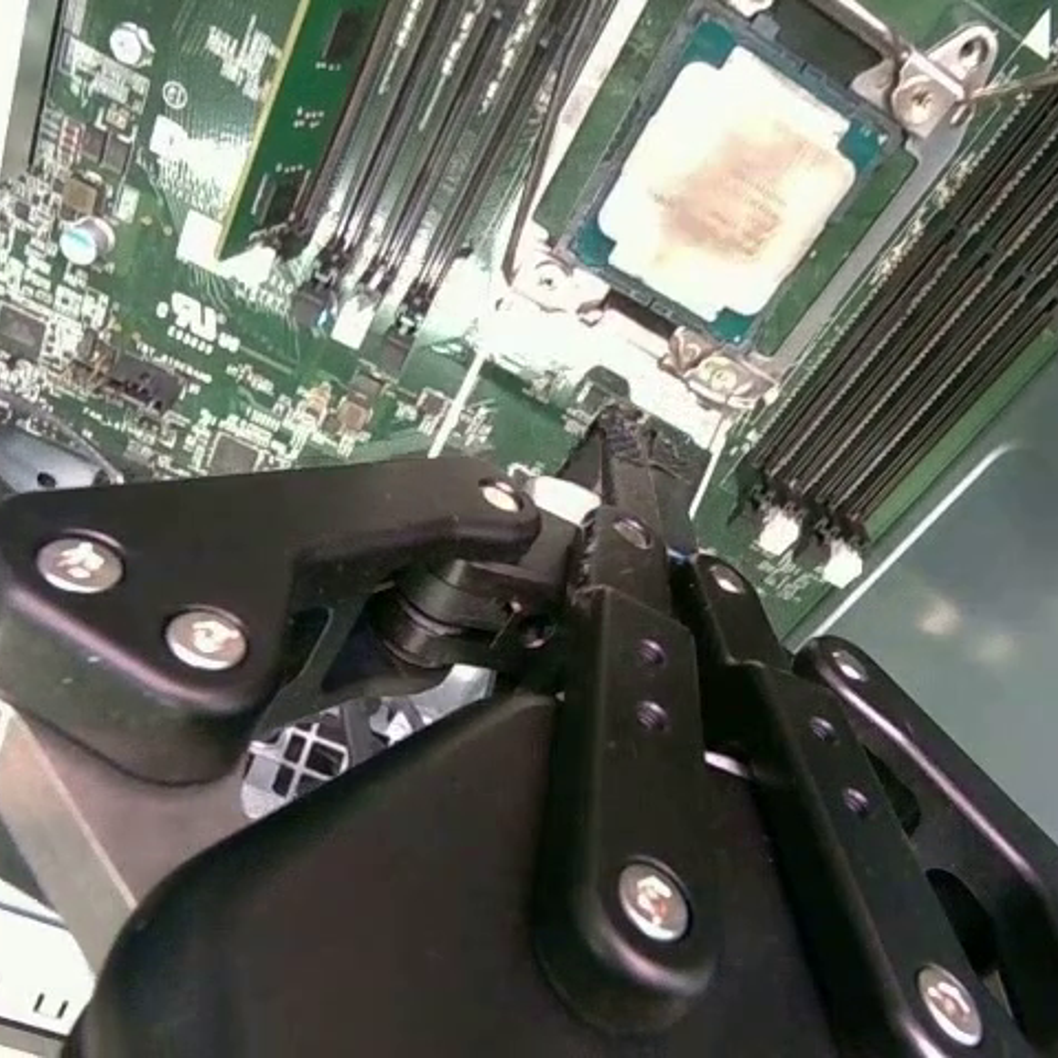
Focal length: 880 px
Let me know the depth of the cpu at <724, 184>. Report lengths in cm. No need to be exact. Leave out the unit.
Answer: 18
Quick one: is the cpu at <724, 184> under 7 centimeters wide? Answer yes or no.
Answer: Yes.
